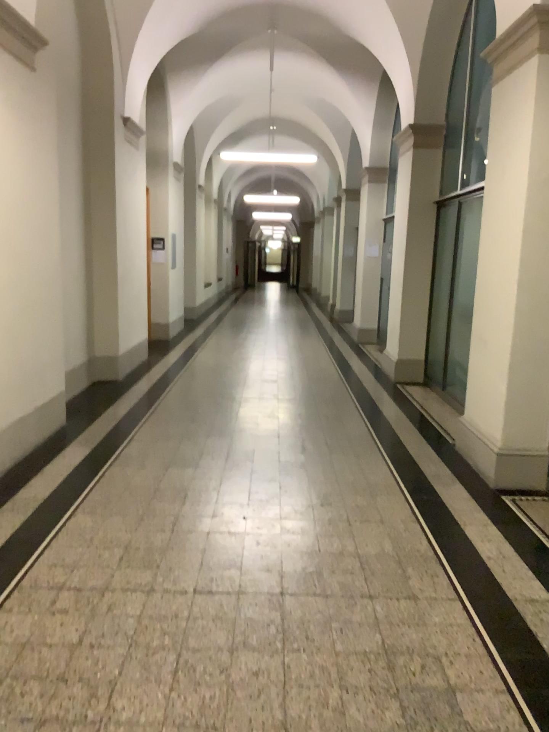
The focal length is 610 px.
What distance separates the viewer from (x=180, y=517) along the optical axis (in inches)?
140

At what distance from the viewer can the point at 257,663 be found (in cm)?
232

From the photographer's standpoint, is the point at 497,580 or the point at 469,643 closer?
the point at 469,643

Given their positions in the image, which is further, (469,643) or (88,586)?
(88,586)

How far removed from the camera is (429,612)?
269 centimetres

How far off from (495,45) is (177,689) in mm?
4113

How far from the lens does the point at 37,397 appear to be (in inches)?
183

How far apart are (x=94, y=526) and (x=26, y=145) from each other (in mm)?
2658

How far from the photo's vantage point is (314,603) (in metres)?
2.73

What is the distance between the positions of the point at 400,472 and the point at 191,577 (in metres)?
2.06

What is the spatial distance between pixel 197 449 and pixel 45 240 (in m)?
1.97

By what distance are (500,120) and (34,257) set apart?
339cm

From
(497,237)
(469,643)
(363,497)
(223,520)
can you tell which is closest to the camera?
(469,643)

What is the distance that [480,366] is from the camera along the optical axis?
4449mm

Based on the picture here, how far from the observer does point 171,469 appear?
4352mm

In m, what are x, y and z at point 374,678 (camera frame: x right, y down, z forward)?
(0.37, 1.18, 2.26)

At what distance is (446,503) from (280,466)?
1.21 m

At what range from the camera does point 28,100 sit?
4316mm

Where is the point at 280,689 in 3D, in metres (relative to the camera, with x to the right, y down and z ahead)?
(0.02, 1.18, 2.19)

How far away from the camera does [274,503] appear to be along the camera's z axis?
12.5 feet

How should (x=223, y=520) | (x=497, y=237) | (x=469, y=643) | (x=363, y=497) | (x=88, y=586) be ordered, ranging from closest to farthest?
(x=469, y=643)
(x=88, y=586)
(x=223, y=520)
(x=363, y=497)
(x=497, y=237)

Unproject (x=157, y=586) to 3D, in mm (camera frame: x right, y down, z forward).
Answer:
(-536, 1053, 2834)

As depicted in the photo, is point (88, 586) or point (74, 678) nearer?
point (74, 678)
